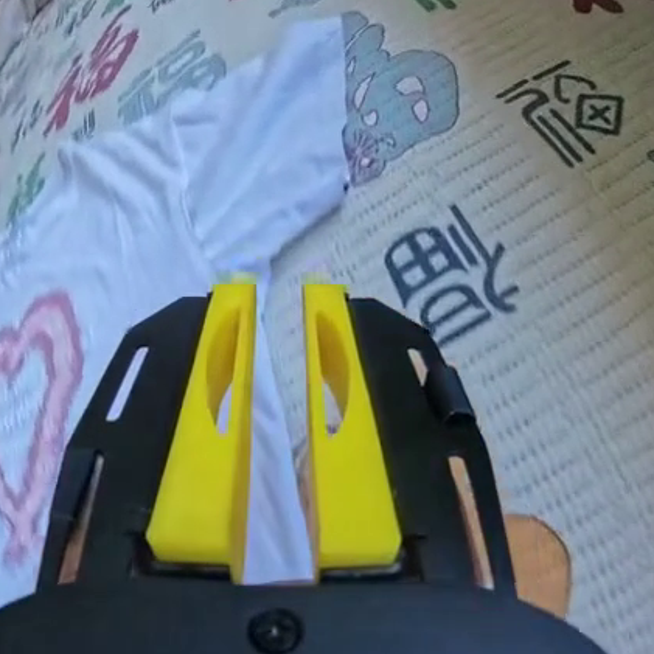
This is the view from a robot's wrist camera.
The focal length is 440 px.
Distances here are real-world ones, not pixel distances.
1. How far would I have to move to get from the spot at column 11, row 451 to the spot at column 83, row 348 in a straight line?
17.3cm
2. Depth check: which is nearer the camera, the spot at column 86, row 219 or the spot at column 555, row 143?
the spot at column 555, row 143
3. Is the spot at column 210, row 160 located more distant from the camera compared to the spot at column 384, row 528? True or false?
true
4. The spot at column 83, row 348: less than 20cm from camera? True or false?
false
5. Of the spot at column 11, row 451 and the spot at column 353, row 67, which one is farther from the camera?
the spot at column 11, row 451
